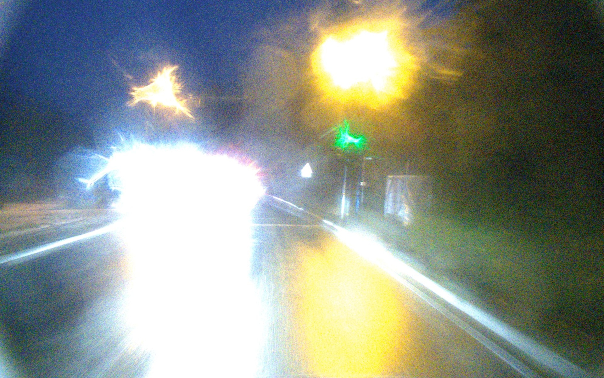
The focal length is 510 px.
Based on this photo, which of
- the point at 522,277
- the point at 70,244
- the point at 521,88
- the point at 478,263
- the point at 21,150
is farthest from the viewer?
the point at 21,150

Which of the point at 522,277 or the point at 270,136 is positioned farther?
the point at 270,136

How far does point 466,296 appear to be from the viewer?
6.71 metres

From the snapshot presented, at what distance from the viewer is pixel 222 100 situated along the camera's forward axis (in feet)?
86.5

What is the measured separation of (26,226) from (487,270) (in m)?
12.7

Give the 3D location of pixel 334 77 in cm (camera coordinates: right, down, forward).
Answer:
(250, -948, 4677)

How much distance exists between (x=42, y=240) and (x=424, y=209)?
9.01 metres

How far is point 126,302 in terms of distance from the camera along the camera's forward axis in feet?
20.9

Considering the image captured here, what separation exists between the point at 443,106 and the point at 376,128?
74.4ft

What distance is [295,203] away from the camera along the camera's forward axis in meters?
41.0

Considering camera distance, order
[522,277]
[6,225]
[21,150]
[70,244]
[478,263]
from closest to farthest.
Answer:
[522,277] → [478,263] → [70,244] → [6,225] → [21,150]

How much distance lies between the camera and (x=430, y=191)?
12592 mm

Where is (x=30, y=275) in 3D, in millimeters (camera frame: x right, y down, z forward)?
(-4572, 1411, 8415)

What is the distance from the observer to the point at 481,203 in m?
9.52

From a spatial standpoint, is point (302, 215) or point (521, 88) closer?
point (521, 88)

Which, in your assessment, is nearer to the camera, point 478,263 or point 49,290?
point 49,290

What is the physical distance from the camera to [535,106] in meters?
6.98

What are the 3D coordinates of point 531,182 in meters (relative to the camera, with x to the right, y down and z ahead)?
(3.08, -0.04, 6.98)

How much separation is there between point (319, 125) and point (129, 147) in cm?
1840

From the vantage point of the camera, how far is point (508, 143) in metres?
7.18

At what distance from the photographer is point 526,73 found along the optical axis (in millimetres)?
7002

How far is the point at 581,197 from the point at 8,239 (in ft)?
42.0

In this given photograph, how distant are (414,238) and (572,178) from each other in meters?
7.10
